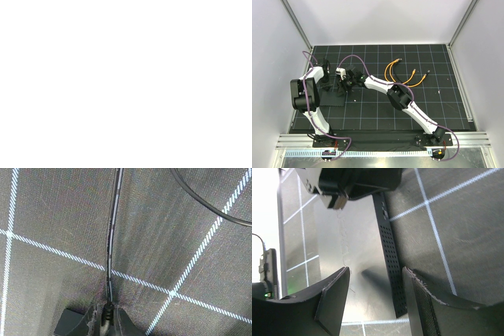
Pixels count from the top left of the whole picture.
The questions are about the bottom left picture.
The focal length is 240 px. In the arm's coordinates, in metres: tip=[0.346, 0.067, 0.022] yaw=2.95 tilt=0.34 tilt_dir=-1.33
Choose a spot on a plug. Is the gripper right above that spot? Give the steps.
Plug: at (107, 312)
Spot straight below the gripper: (109, 302)
Error right in the picture ≈ -0.001 m
Error up in the picture ≈ -0.002 m
Picture right, in the arm's axes = (cos(yaw), sin(yaw)) = (cos(2.95), sin(2.95)) = (-0.982, 0.190)
Picture up, in the arm's axes = (-sin(yaw), cos(yaw)) = (-0.190, -0.982)
Move = error right × picture right + error up × picture up = -0.001 × (-0.982, 0.190) + (-0.002) × (-0.190, -0.982) = (0.001, 0.002) m
Goal = tip + move = (0.346, 0.067) + (0.001, 0.002) = (0.347, 0.069) m
Distance to move = √(0.001² + 0.002²) = 0.002 m
Lined up (within 0.02 m)? 0.002 < 0.02, so yes
